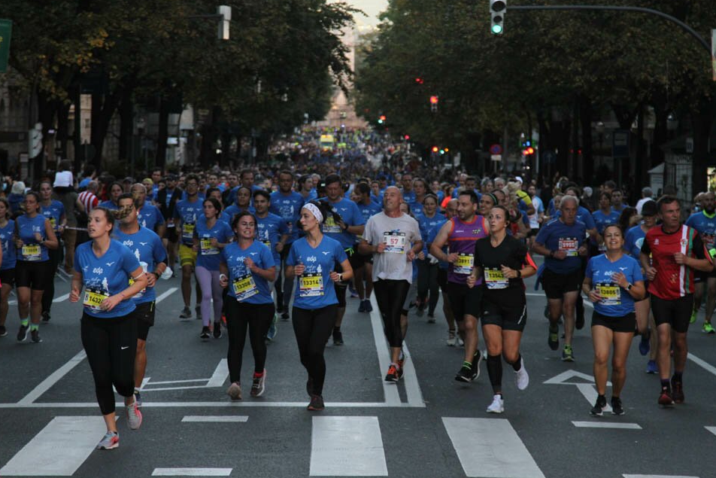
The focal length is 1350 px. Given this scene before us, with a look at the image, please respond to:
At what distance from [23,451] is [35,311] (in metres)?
6.45

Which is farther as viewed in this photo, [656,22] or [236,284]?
[656,22]

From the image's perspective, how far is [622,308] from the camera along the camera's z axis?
11.0m

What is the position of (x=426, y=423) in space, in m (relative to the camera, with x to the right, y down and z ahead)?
(0.54, 1.44, 10.54)

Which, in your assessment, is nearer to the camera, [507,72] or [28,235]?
[28,235]

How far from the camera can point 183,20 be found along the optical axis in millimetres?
35399

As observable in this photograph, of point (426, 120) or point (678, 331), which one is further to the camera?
point (426, 120)

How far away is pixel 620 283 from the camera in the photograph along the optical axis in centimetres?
1096

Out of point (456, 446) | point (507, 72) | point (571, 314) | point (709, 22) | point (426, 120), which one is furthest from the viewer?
point (426, 120)

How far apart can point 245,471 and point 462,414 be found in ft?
9.32

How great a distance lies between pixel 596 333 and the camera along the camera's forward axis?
1105 cm

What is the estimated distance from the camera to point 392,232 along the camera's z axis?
12.9 metres

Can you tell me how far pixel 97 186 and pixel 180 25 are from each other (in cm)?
1203

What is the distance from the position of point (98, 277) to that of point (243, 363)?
4.46 meters

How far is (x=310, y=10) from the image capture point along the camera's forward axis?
172 ft

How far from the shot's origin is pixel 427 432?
400 inches

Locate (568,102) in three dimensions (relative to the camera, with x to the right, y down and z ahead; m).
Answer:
(7.53, -4.86, 48.30)

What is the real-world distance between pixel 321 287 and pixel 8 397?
2923mm

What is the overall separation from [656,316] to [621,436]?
201 cm

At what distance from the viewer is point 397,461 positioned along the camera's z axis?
903 centimetres

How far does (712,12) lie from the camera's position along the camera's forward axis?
103 ft

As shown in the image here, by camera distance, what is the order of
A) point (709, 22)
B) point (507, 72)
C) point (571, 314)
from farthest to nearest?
point (507, 72), point (709, 22), point (571, 314)

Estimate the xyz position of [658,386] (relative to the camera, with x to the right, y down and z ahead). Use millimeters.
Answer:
(2842, 1394, 12802)
